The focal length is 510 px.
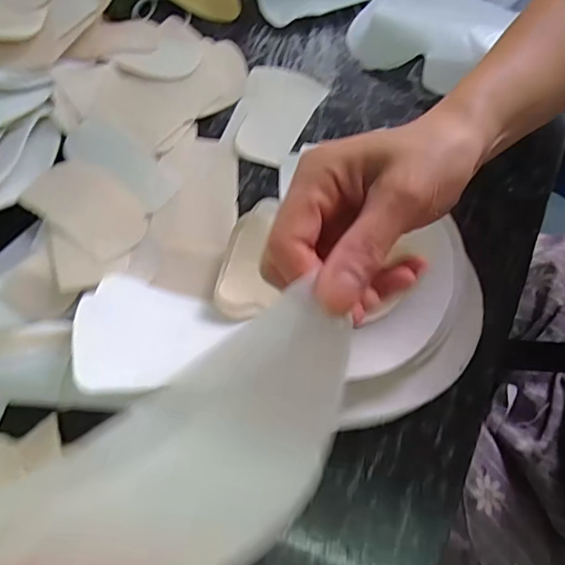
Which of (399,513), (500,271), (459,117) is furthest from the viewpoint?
(500,271)

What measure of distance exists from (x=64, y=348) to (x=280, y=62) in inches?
11.10

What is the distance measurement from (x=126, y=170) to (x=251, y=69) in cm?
14.3

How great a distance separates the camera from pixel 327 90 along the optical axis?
414 mm

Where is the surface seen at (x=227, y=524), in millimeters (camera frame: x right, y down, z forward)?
(-19, 88, 206)

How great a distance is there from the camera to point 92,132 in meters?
0.38

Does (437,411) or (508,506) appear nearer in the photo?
(437,411)

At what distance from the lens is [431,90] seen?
1.295 ft

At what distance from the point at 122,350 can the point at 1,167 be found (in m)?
0.17

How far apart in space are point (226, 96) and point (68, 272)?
0.19 metres

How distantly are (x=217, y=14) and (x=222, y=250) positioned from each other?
24.3 centimetres

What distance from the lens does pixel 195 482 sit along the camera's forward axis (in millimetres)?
201

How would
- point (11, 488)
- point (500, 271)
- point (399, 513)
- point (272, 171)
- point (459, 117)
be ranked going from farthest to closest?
point (272, 171)
point (500, 271)
point (399, 513)
point (459, 117)
point (11, 488)

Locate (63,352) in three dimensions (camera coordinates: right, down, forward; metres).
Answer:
(-0.125, 0.038, 0.319)

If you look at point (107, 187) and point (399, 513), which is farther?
point (107, 187)

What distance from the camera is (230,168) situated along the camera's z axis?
388mm

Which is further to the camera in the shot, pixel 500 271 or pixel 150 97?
pixel 150 97

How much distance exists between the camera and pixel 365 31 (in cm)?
41.2

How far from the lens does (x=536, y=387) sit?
42.6 cm

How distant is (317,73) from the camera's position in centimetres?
41.8

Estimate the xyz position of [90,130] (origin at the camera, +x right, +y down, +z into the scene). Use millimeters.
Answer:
(-140, -115, 384)

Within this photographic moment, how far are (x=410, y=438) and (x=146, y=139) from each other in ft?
0.90

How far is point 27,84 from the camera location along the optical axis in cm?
38.3
